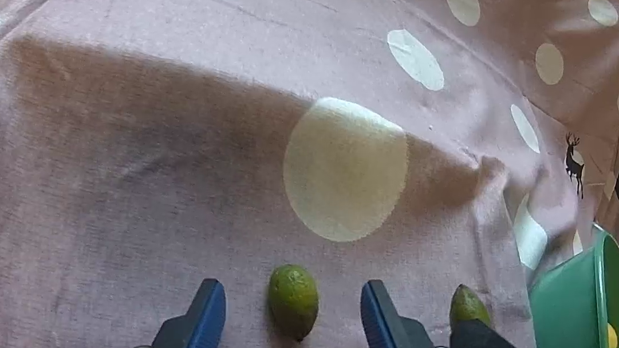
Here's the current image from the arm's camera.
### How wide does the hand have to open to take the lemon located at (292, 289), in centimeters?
Around 1.9 centimeters

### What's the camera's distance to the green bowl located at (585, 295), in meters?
Around 0.148 meters

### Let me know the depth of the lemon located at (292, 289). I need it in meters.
Around 0.126 meters

